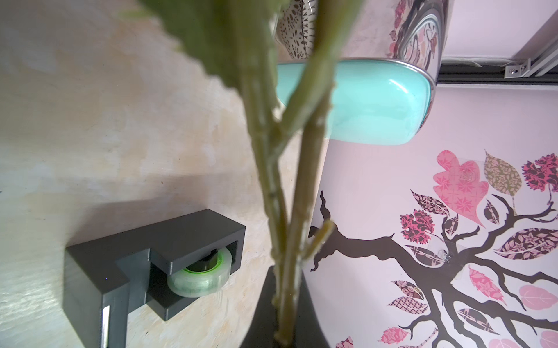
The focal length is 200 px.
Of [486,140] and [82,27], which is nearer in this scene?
[82,27]

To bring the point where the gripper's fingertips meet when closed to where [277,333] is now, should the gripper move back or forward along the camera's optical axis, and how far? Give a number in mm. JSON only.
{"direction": "back", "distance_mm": 33}

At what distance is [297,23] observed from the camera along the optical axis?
8.33 inches

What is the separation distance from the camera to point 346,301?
0.600 meters

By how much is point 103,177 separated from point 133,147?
0.027 m

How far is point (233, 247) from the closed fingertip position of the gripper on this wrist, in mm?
106

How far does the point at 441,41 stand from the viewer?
0.574 feet

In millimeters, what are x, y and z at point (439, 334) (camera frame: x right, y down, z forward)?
(400, 396, 491)

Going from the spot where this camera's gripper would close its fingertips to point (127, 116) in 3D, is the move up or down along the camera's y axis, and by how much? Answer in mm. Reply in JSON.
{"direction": "up", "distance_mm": 85}

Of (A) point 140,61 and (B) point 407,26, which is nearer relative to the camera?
(A) point 140,61

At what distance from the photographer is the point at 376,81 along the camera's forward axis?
0.545ft

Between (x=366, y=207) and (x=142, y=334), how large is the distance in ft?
1.897

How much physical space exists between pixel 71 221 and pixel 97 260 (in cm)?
3.1

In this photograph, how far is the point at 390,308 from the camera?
54.5 centimetres

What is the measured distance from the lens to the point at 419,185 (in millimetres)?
549

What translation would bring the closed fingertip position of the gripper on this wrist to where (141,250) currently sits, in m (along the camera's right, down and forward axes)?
(-0.096, 0.003, 0.039)

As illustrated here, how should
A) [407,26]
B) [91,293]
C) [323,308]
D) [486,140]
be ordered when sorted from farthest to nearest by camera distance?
[323,308], [486,140], [407,26], [91,293]

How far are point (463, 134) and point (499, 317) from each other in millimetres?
414

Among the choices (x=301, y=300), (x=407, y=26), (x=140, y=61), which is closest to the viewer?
(x=301, y=300)

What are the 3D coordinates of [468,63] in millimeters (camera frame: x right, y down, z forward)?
(490, -255, 508)

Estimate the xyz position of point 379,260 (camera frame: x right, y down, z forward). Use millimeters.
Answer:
(290, 258, 572)

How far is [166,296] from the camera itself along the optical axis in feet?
0.455

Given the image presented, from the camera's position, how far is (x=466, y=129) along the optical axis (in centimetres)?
51.6

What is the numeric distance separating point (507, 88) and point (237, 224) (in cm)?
71.7

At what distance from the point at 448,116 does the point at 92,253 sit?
734mm

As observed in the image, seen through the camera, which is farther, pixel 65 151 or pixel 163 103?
pixel 163 103

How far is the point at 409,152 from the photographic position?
22.39 inches
